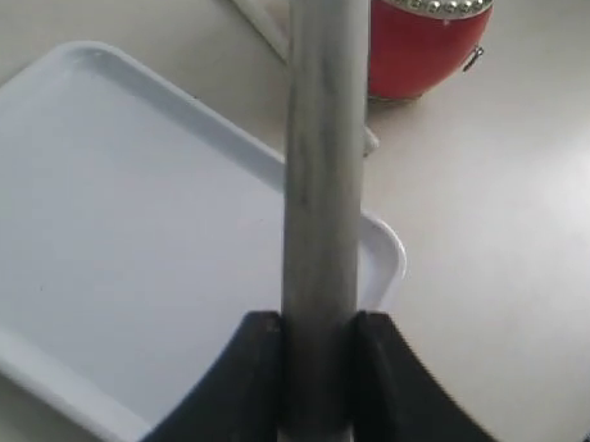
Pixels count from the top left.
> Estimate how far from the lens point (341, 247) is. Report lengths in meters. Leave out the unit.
0.108
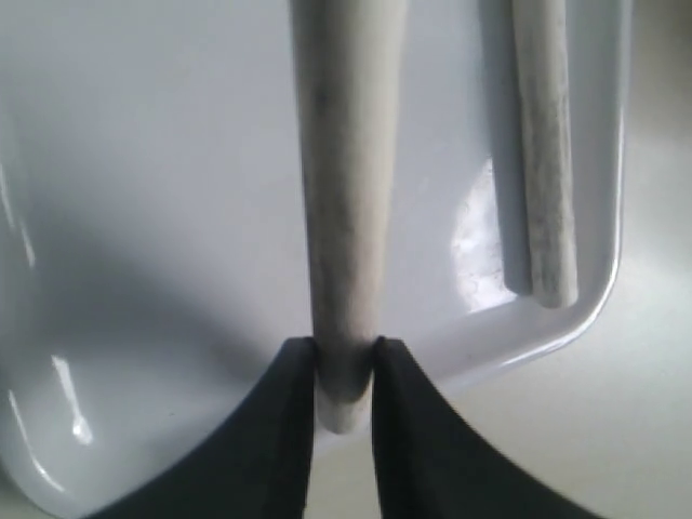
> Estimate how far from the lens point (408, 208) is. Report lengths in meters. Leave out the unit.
0.162
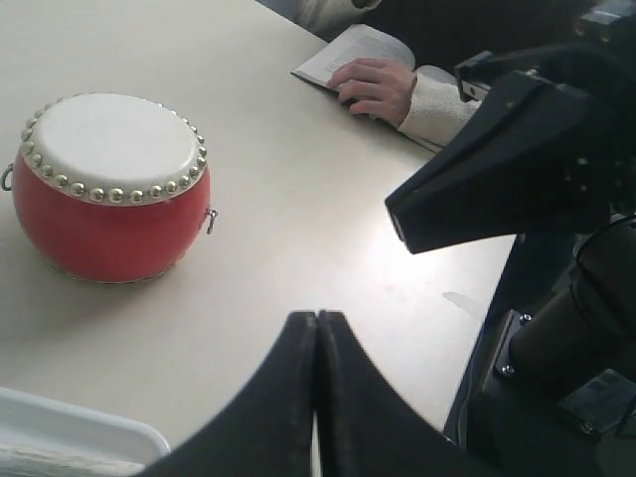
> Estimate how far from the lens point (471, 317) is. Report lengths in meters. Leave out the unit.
0.475
